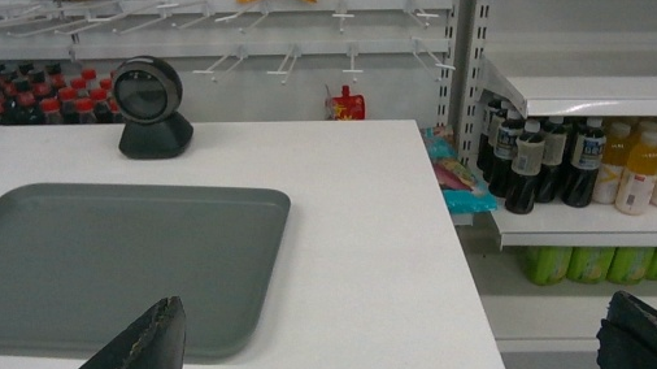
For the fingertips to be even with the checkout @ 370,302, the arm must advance 279 mm.
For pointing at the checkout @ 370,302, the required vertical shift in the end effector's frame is down.
